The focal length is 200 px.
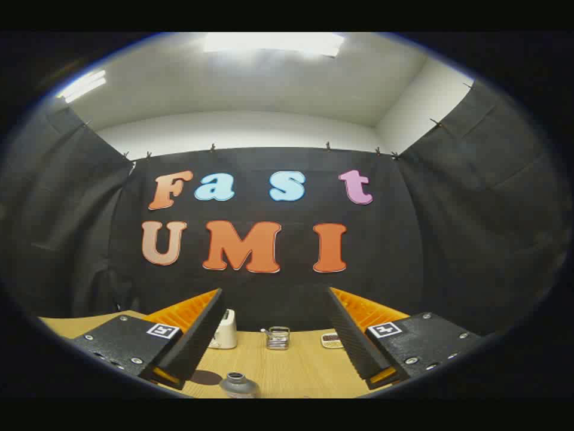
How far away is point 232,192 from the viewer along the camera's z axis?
1045 millimetres

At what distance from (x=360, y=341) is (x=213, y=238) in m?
0.97

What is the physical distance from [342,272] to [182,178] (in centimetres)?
110.8

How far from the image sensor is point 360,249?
97.6 centimetres

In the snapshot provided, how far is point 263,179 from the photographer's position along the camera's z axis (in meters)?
1.09

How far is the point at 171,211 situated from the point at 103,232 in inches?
18.41

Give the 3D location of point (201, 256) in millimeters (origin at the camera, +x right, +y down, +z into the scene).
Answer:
(-429, 236, 904)

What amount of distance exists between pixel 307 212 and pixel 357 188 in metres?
0.38

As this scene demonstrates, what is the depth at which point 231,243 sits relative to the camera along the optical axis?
0.94 meters

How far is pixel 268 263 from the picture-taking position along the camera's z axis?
0.92 meters

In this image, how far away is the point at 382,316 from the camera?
0.291ft

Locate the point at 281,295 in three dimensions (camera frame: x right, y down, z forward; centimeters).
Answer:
(-2.2, 43.7, 86.6)

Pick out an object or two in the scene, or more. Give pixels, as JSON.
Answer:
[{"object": "dark round coaster", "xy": [205, 377]}, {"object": "bottle", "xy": [239, 384]}, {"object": "small clear cup", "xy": [277, 337]}, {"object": "white container", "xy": [225, 330]}]

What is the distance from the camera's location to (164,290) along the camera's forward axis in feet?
2.67

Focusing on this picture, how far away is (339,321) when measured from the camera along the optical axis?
103 mm
